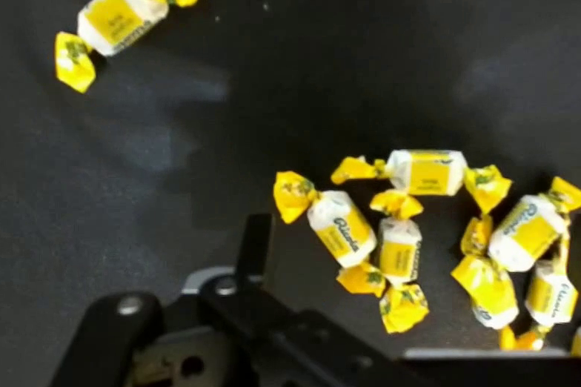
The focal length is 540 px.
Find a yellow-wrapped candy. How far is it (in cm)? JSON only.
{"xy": [405, 311], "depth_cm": 19.7}
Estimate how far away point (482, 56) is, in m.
0.181
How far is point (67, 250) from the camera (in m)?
0.196
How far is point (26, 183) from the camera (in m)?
0.188
